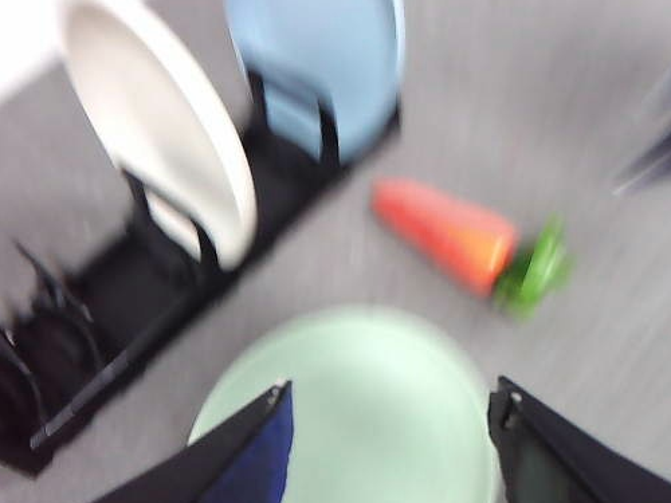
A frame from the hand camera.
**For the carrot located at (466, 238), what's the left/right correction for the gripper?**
Right: 2.1 in

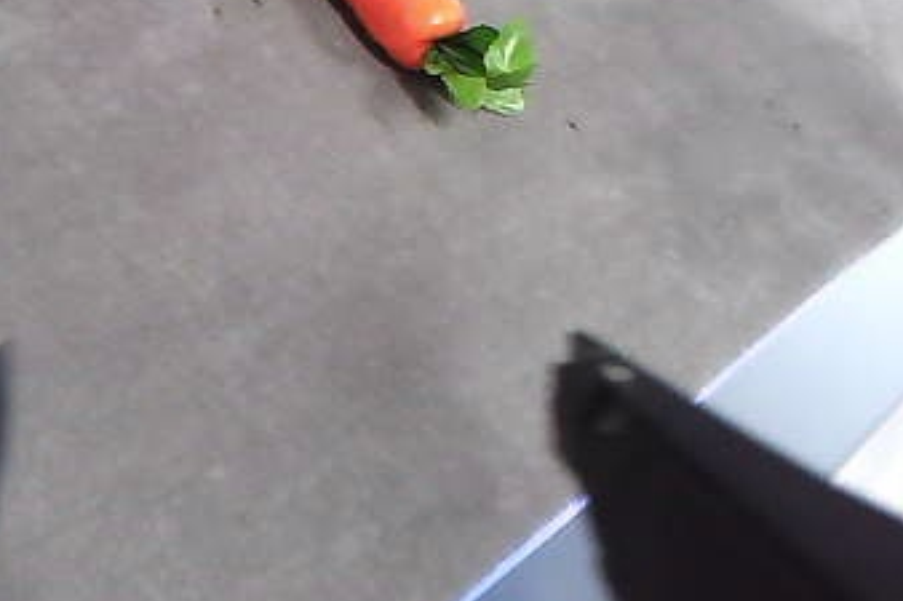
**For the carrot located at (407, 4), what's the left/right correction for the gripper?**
Right: 2.1 in

